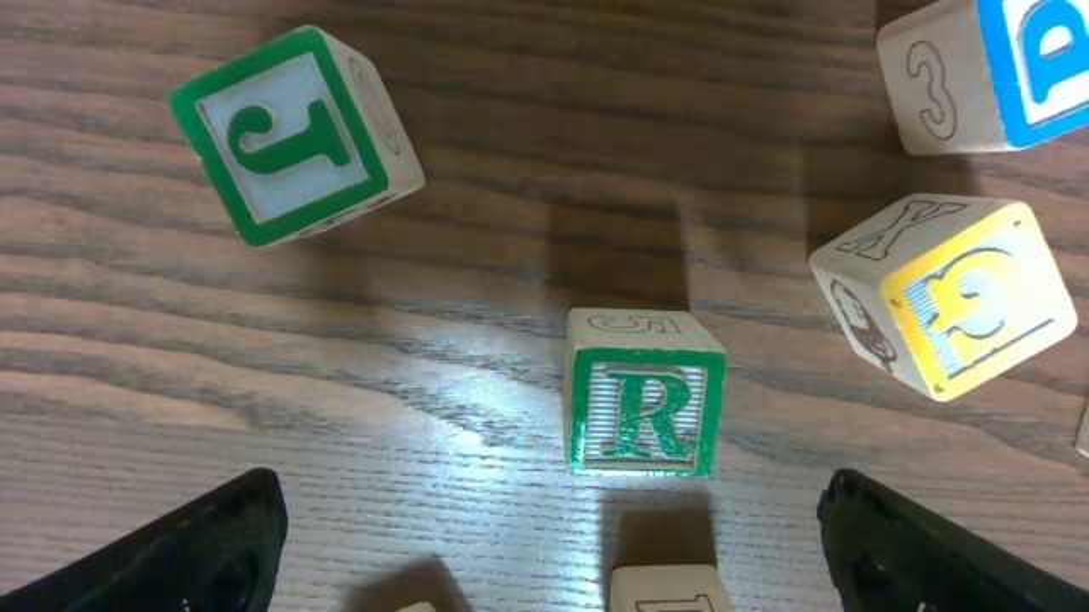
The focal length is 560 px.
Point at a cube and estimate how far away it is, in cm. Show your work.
Pixel: (644, 379)
Edges: (564, 390), (722, 396)
Apparent span = √((722 - 564)² + (396 - 390)²) = 158 px
True span ≈ 3.1 cm
Depth = focal length × true span / apparent span = 560 × 3.1 / 158 = 11.0 cm
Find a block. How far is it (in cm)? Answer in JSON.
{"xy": [940, 281], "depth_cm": 10.3}
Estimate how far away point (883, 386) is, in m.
0.14
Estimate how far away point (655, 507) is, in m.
0.15
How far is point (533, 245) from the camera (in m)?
0.13
